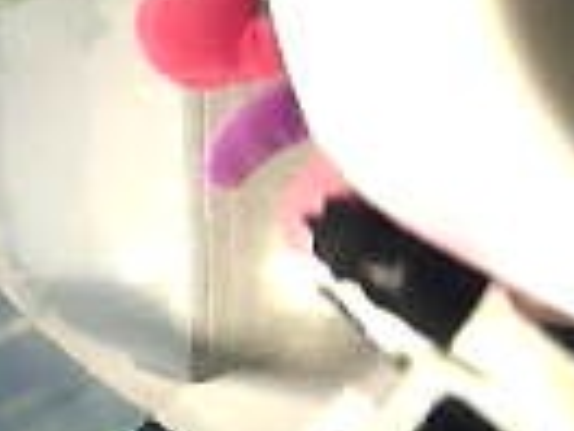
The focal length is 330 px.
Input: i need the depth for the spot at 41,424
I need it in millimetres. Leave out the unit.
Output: 65
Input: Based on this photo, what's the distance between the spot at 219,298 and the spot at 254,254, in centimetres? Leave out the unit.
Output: 2.8
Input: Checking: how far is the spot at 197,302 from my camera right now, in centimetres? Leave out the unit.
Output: 13.5
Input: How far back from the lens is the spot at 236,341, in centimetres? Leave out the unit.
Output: 13.3
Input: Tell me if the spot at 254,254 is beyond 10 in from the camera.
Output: No
